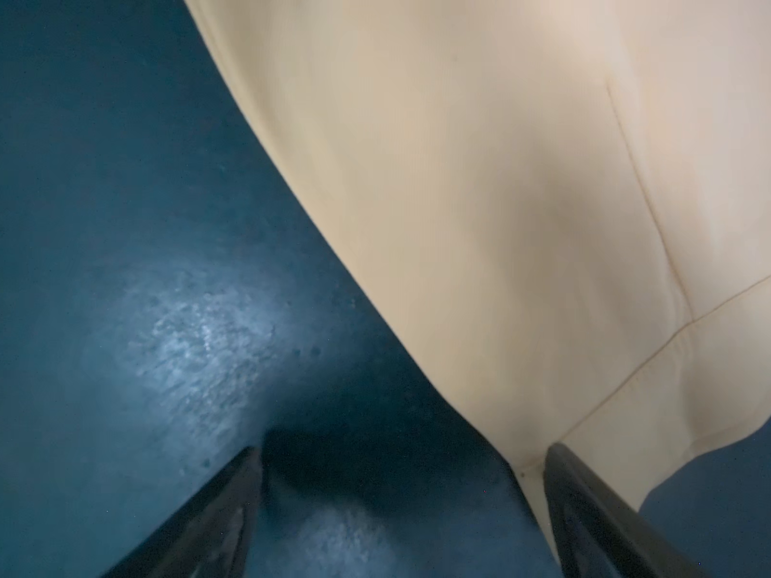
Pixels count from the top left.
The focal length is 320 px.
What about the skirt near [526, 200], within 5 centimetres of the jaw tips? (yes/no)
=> No.
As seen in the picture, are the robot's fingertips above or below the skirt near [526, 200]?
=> Below.
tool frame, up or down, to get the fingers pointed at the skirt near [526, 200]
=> Up.
